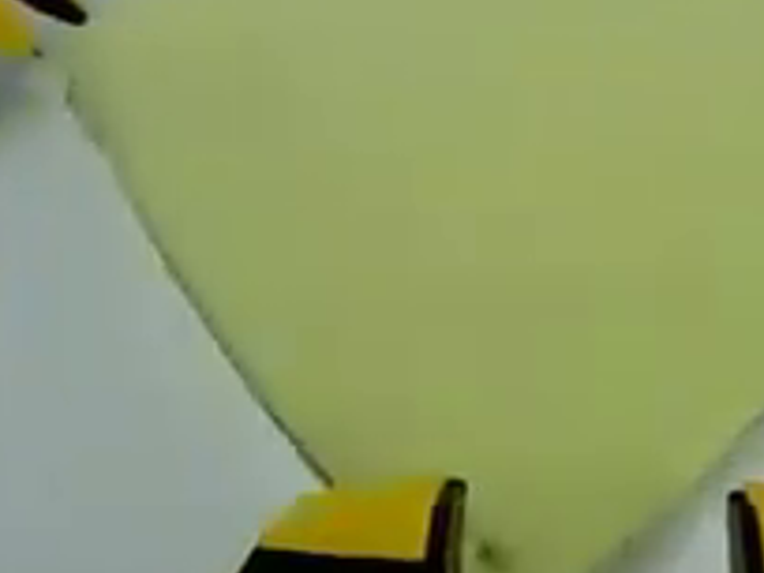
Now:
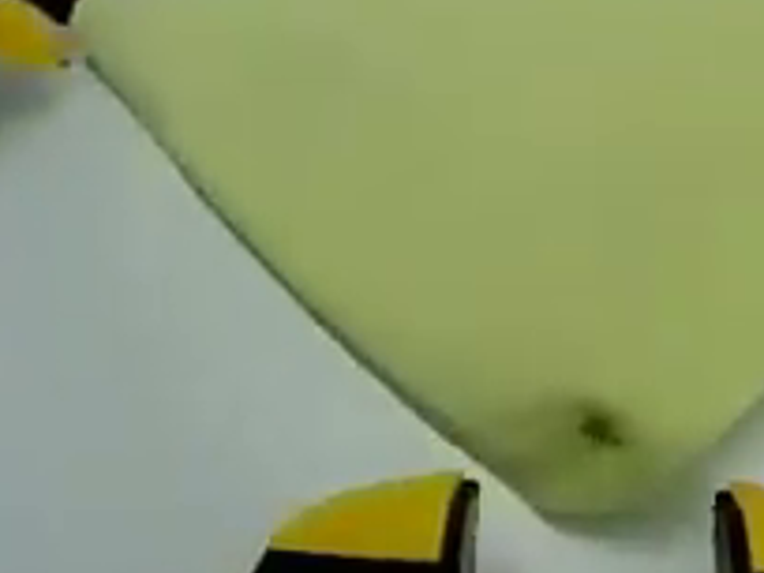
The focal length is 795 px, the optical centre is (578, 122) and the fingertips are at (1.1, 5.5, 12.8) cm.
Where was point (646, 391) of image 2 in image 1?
[543, 511]
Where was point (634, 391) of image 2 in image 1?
[532, 512]
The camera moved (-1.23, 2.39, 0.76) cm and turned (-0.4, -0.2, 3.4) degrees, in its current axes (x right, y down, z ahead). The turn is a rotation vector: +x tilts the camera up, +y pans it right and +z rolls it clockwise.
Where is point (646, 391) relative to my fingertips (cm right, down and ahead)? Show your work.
Same point in image 1: (543, 511)
Lens distortion: too large to triangulate
Depth ≈ 13.6 cm
Right of the camera ≈ 1.2 cm
Down from the camera ≈ 4.8 cm
Offset = (right, down, depth) − fingertips = (1.2, 4.8, 13.6) − (1.1, 5.5, 12.8) = (0.1, -0.7, 0.8) cm
Is that point where the fingertips would close? maybe
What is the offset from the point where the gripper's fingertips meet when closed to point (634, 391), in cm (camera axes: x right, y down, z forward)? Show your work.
Same point in image 1: (532, 512)
Lens distortion: too large to triangulate
Depth ≈ 13.6 cm
Right of the camera ≈ 1.0 cm
Down from the camera ≈ 4.8 cm
Offset = (right, down, depth) − fingertips = (1.0, 4.8, 13.6) − (1.1, 5.5, 12.8) = (-0.1, -0.7, 0.8) cm
Is that point where the fingertips would close? maybe
